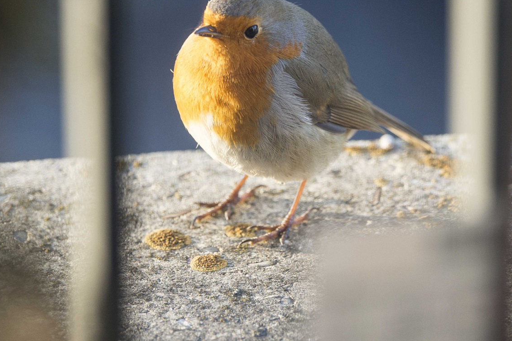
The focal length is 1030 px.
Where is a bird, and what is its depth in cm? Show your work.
Pixel: (271, 97)
Opposite edges: (208, 2), (314, 209)
Size in pixels = sqrt((314 - 208)^2 + (209 - 2)^2) = 233 px
Real size ≈ 9.3 cm
Depth = focal length * real size / size in pixels = 1030 * 9.3 / 233 = 41.1 cm
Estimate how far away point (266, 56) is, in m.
0.41
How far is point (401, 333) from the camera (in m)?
0.28
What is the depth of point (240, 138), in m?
0.40
